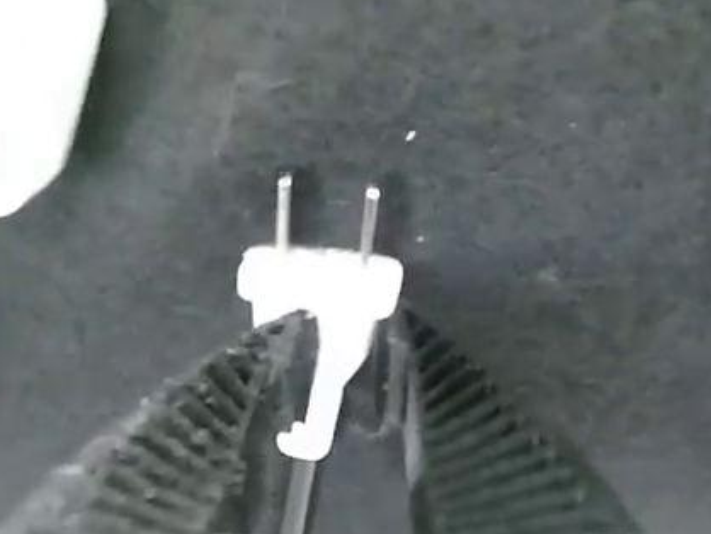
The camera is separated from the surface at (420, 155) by 4.4 inches.
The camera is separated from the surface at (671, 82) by 4.2 inches.
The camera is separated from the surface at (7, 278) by 4.9 inches.
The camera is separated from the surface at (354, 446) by 5.4 inches.
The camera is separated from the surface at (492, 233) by 4.7 inches.
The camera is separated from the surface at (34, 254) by 4.8 inches.
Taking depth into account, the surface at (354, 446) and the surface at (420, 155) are 2.1 inches apart.
